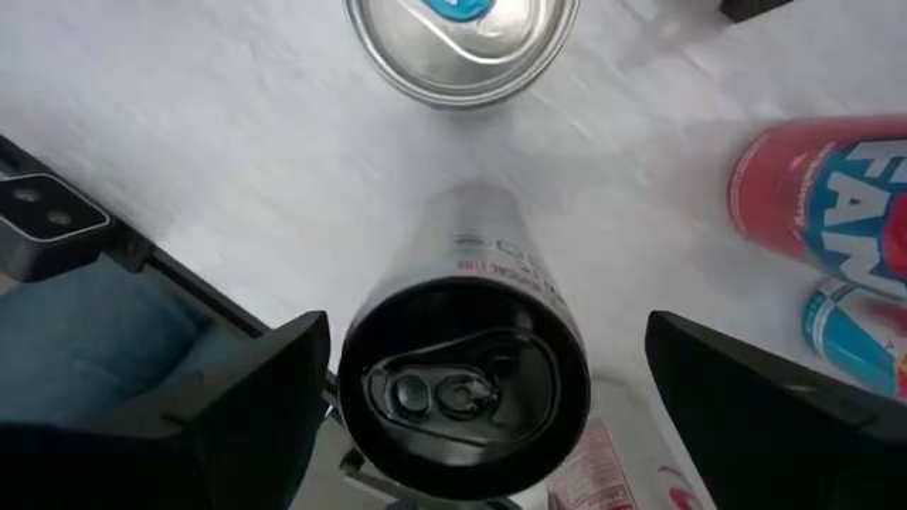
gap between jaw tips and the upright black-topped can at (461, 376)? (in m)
0.017 m.

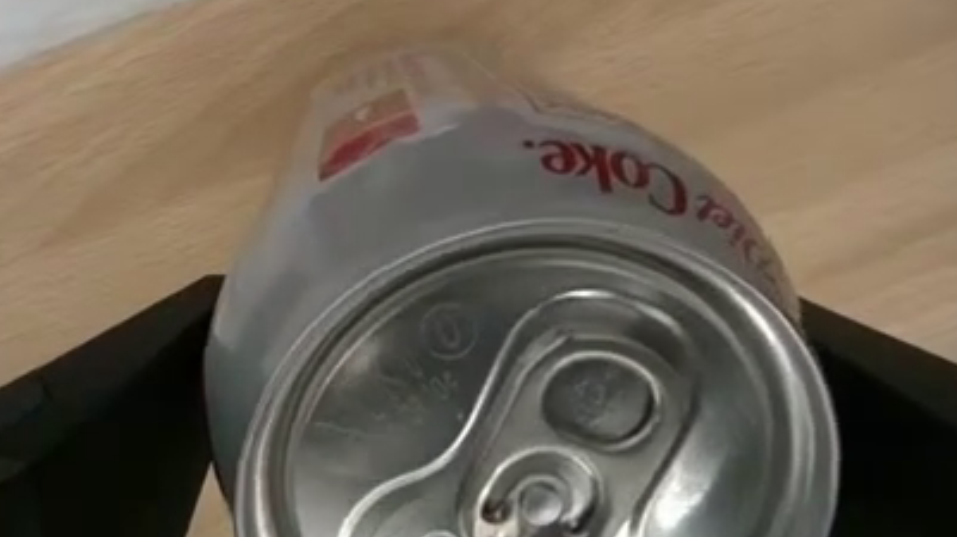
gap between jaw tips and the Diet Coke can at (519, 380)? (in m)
0.032 m.

